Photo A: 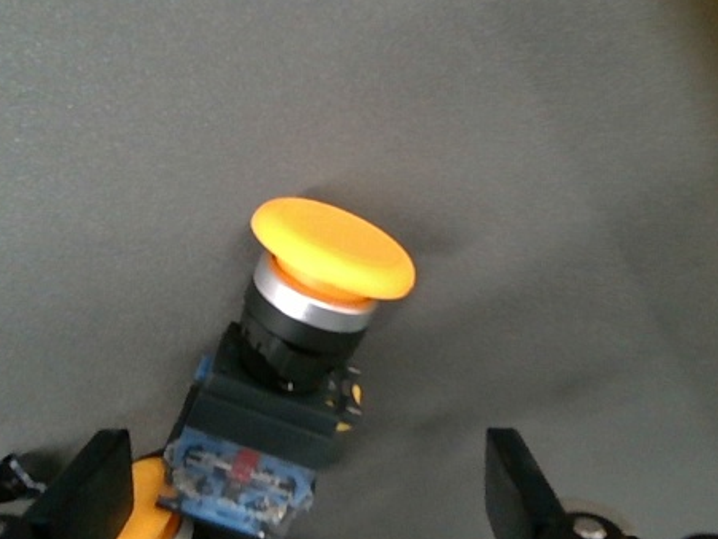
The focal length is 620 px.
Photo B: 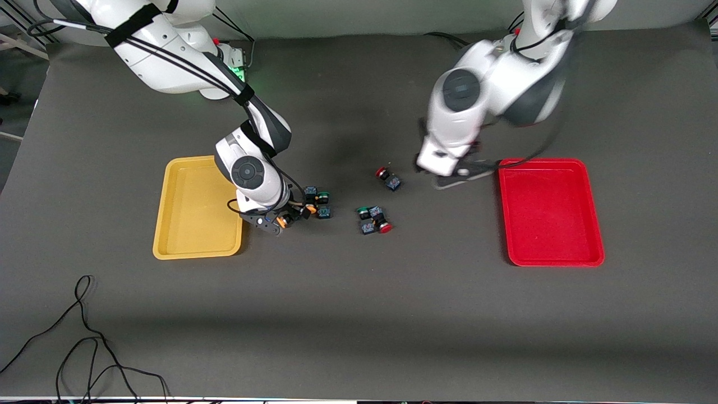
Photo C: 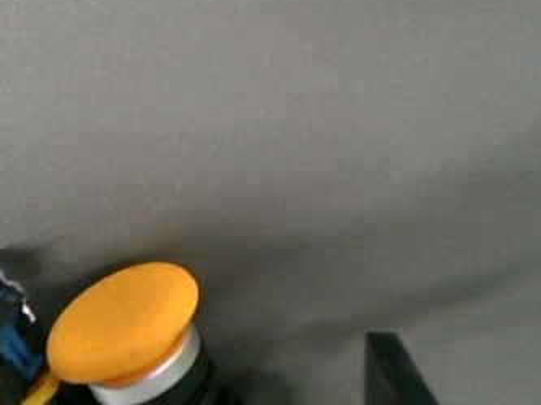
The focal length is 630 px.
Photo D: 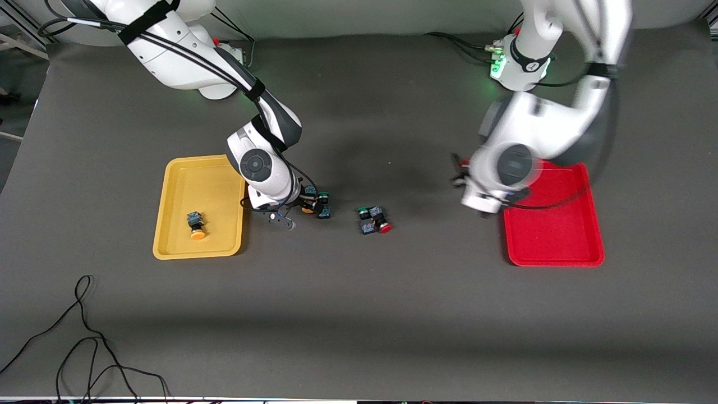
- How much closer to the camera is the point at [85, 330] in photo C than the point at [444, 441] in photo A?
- 1.1 inches
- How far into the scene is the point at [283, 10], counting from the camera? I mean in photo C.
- ~5.7 inches
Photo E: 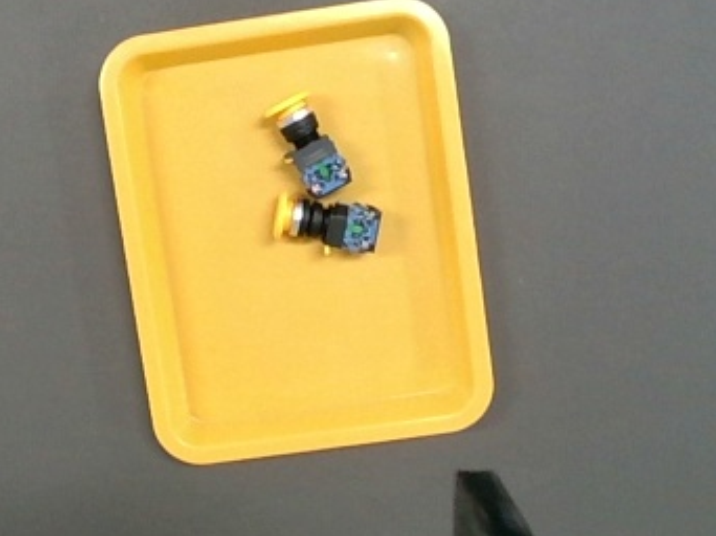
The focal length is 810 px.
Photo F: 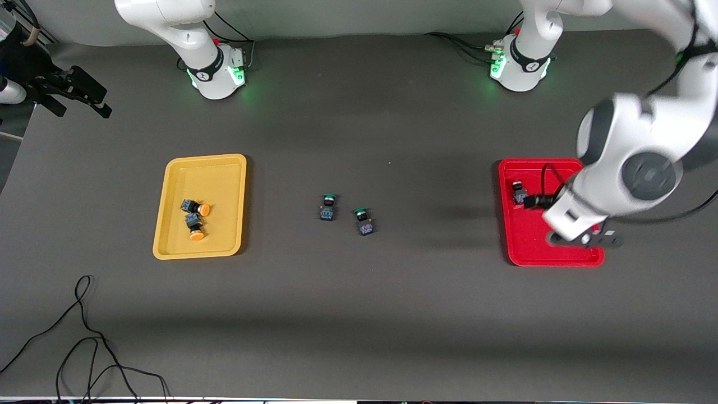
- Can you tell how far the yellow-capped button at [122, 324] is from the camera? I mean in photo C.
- ~5.9 inches
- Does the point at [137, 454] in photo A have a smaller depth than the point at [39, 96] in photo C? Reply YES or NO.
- NO
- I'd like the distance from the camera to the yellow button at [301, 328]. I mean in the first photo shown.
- ~5.6 inches
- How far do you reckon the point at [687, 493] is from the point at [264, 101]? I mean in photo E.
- ~18.3 inches
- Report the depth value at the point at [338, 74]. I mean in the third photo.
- ~5.9 inches
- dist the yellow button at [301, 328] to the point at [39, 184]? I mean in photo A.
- ~2.9 inches
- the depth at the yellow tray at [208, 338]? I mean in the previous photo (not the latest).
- ~25.6 inches
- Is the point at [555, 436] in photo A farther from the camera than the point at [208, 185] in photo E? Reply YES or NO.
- NO
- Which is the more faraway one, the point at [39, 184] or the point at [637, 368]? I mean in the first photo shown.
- The point at [637, 368]
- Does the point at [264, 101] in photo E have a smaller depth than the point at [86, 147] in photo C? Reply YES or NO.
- NO
